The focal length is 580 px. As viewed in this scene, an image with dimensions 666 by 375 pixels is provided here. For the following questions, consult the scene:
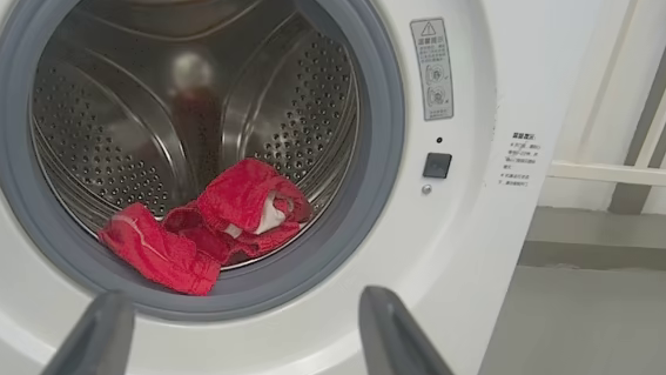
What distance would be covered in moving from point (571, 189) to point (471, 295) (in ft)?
3.686

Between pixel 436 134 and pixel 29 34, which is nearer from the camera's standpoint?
pixel 29 34

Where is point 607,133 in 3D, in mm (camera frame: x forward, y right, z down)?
(1466, 638, -125)

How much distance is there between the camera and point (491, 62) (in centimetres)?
45.9

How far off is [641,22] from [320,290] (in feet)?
3.815

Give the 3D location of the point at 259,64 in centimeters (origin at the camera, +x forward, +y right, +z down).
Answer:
(74.5, -9.6, -15.9)

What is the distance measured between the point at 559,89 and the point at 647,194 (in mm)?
1235

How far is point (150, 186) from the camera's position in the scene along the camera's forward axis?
0.792m

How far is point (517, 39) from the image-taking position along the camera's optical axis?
17.96 inches

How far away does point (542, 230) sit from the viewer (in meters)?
1.444

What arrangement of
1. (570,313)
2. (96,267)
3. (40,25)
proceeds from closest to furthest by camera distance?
(40,25)
(96,267)
(570,313)

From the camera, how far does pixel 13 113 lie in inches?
15.62

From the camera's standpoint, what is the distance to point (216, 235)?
57.9 cm

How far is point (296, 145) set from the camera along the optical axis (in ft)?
2.589

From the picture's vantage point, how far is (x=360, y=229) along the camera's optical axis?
503mm

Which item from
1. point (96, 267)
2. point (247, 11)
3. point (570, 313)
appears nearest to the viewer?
point (96, 267)

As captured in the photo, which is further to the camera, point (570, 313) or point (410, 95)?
point (570, 313)

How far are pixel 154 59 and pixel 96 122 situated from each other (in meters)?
0.113

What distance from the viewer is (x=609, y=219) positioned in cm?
156.1

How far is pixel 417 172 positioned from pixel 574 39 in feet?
0.496

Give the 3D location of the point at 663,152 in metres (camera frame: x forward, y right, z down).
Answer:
(1.475, 0.766, -0.081)

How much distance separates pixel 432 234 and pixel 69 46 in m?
0.494

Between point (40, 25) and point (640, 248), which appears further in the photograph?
point (640, 248)
